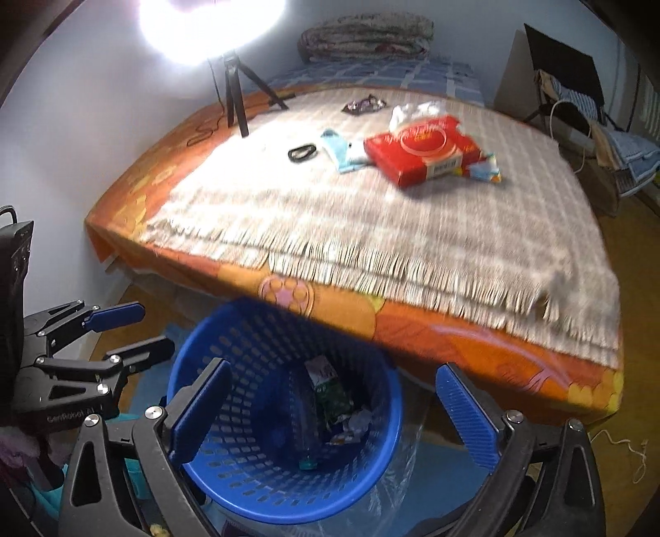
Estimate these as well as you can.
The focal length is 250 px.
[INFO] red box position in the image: <425, 149>
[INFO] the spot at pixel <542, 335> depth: 167mm
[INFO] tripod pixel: <237, 99>
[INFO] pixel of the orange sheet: <474, 335>
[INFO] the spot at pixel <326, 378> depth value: 351mm
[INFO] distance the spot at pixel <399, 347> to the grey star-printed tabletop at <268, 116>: Not in the image
